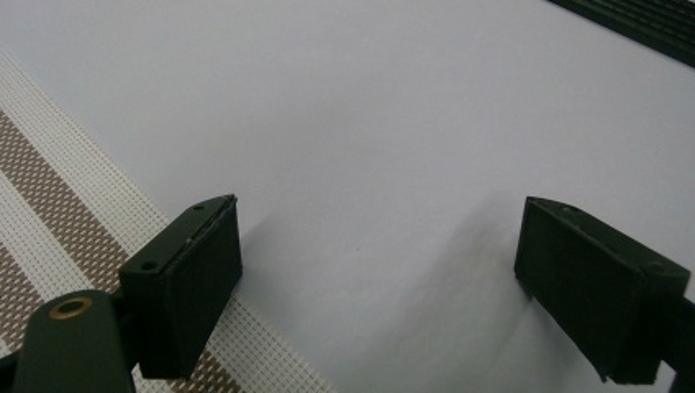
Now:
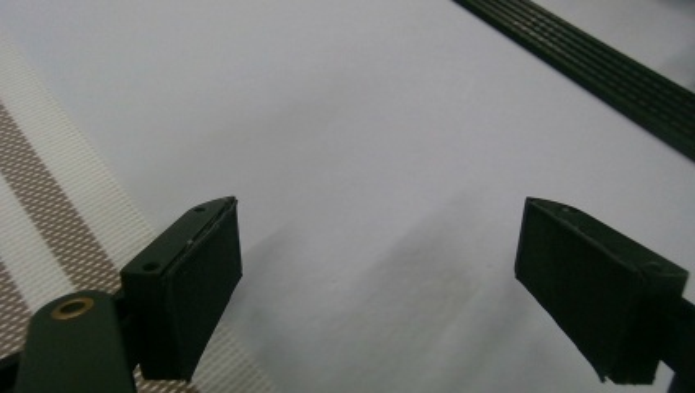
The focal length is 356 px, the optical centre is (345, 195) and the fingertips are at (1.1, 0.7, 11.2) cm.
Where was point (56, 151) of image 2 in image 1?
[59, 150]
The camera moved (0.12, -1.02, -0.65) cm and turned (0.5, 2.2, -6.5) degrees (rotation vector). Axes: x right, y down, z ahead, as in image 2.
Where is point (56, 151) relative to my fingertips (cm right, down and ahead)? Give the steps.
In image 1: (59, 150)
Lens distortion: small
Corrected for the turn = (59, 150) rotated by (-0.5, -2.2, 6.5) degrees = (43, 118)
Shift in y = 118 - 151 = -33 px
Pixels from centre = 118 - 195 = -77 px
Depth = (focal length * move down - pixels from centre * move ahead) / shift = (356 * (-1.02) - (-77) * (-0.65)) / (-33) = (-363.12 - 50.05) / (-33) = -413.17 / (-33) = 12.5 cm
Right of the camera ~ -10.3 cm
Down from the camera ~ -1.6 cm
From the fingertips = (right, down, depth) - fingertips = (-10.3, -1.6, 12.5) - (1.1, 0.7, 11.2) = (-11.4, -2.3, 1.3) cm
Between the fingers? no
